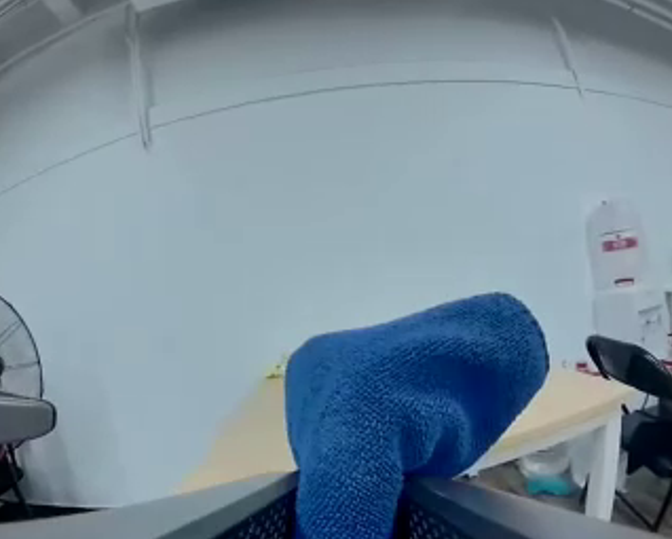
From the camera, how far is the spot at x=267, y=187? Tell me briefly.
Approximately 1.59 meters.
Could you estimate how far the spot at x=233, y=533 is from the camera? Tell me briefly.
That's 0.06 meters.
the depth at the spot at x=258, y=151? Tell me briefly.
The spot at x=258, y=151 sits about 1.61 meters away.
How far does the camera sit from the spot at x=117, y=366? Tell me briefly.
1.50 meters.
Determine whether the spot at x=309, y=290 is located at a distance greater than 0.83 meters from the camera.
Yes
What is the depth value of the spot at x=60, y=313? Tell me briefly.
Approximately 1.52 meters.
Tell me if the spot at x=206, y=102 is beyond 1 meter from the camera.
Yes
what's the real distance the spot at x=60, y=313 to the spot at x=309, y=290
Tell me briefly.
The distance is about 1.46 meters.
